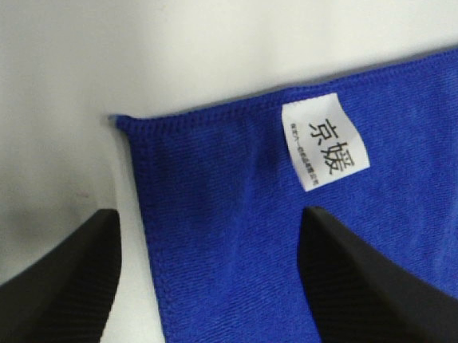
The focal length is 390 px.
Operator: to get to the small white tag at (324, 142), which way does the gripper go and how far on each axis
(A) right by 0.043m / up by 0.019m / forward by 0.031m
(B) left by 0.043m / up by 0.019m / forward by 0.031m
Robot: A
